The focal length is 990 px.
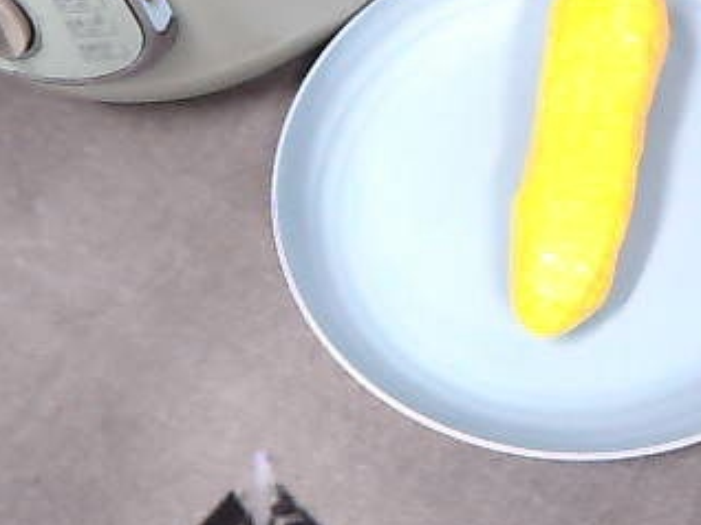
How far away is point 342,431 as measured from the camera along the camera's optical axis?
34.2 centimetres

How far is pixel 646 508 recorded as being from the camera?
0.316 m

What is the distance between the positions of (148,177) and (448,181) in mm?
121

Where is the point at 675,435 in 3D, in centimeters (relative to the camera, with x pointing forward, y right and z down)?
(31.0, 9.8, 5.3)

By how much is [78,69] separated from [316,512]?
0.176 m

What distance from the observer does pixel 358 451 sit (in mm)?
338

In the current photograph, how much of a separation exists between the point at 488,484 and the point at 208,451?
0.098m

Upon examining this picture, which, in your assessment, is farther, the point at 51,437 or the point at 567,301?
the point at 51,437

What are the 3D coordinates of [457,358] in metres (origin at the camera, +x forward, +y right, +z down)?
(0.343, 0.036, 0.033)

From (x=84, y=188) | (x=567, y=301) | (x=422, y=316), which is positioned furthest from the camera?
(x=84, y=188)

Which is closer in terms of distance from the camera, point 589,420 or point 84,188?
point 589,420

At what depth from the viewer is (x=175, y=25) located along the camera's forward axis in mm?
340

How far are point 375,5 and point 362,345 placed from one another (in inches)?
5.09

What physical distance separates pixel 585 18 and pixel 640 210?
0.067 metres

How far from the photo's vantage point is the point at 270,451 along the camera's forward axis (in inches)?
13.52

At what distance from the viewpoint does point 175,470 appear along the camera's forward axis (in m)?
0.346

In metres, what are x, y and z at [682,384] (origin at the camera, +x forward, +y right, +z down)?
(0.325, 0.105, 0.039)

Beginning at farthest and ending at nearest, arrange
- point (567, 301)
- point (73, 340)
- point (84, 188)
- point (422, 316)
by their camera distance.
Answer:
point (84, 188) → point (73, 340) → point (422, 316) → point (567, 301)

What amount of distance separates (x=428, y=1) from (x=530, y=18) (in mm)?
38

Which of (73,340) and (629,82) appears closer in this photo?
(629,82)

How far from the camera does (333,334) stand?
0.337m

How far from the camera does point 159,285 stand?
378 mm

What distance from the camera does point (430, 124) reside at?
0.381 metres
